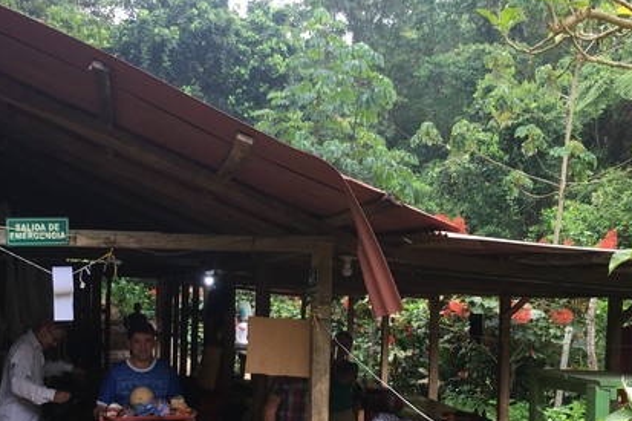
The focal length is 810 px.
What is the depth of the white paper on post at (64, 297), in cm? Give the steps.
Endpoints: (62, 265), (62, 322)
Real size: about 31.6 cm
Size in pixels = 322 - 265 = 57 px
Depth = focal length * real size / size in pixels = 810 * 31.6 / 57 = 449.1 cm
